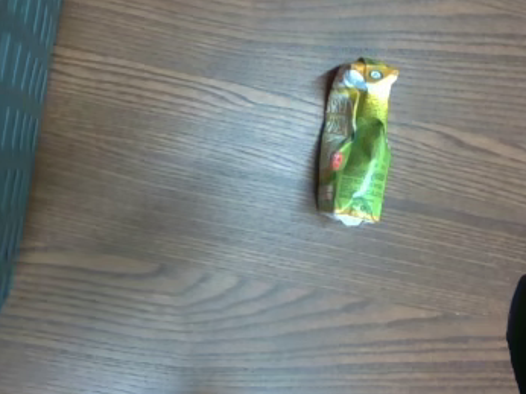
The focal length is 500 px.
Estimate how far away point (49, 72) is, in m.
0.41
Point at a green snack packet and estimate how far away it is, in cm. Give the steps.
Position in the image: (354, 149)
Edges: (349, 224), (363, 58)
Span in the image = √((363 - 349)² + (224 - 58)²) = 167 px
Actual span ≈ 13.5 cm
Distance from the camera = focal length × actual span / span in the image = 500 × 13.5 / 167 = 40.4 cm
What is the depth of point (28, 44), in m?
0.31
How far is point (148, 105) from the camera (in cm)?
42.2
